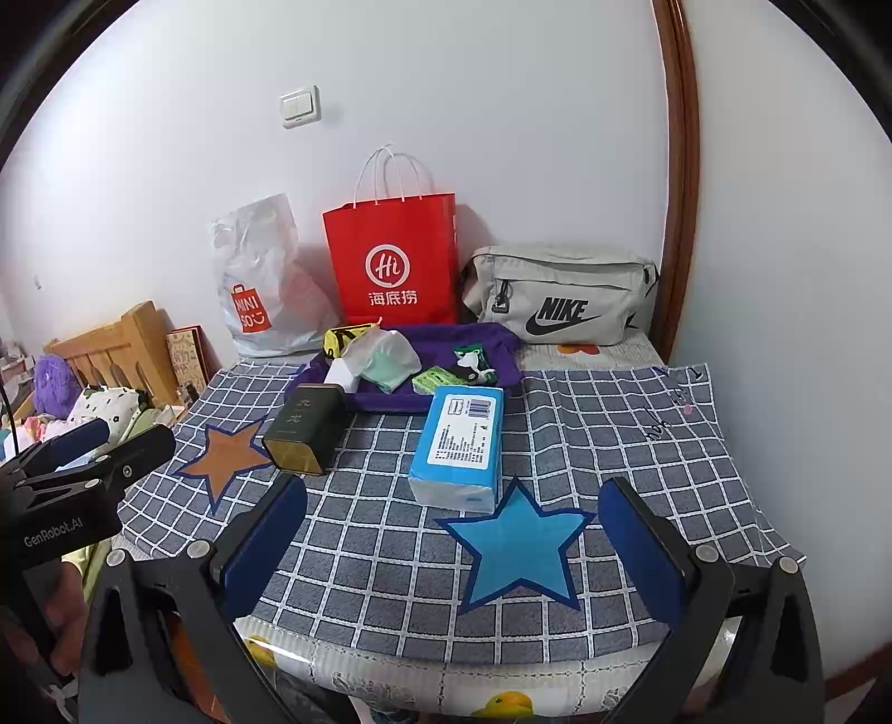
the purple cloth bag at column 435, row 356 to the dark tea tin at column 304, row 429 dist:
28.8 cm
the purple cloth bag at column 435, row 356 z distance from camera:
61.7 cm
object width the blue tissue pack at column 459, row 445:
9.2 cm
